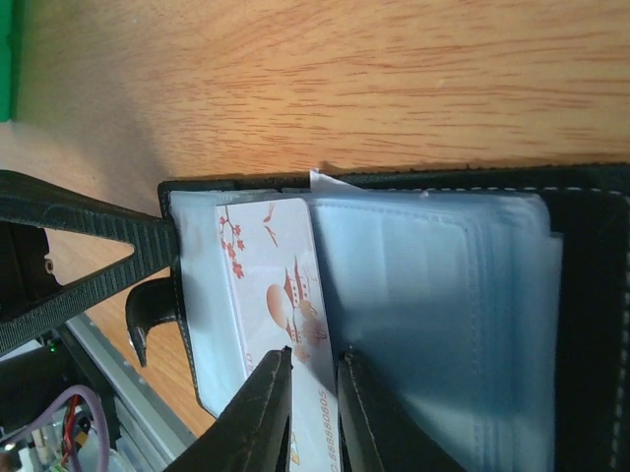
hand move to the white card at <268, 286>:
left 1 centimetre, then up 1 centimetre, then forward 2 centimetres
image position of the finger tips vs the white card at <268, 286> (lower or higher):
lower
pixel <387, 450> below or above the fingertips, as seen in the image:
below
